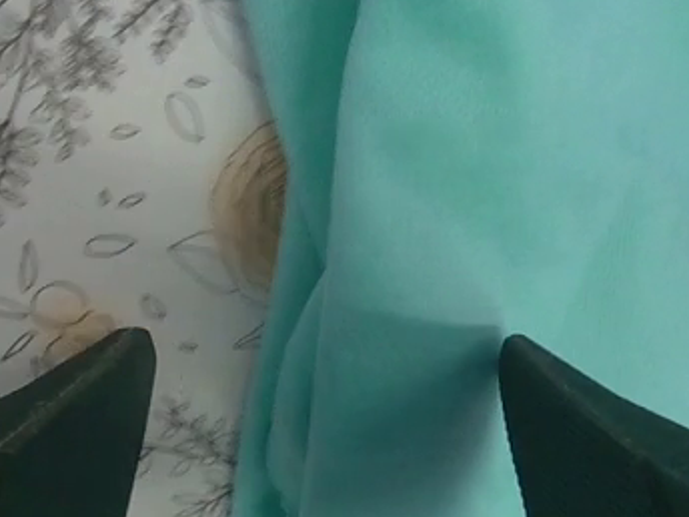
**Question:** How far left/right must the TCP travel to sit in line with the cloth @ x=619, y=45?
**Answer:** Close to 5.8 centimetres right.

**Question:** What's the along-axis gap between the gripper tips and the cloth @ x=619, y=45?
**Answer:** About 4.6 centimetres along the axis.

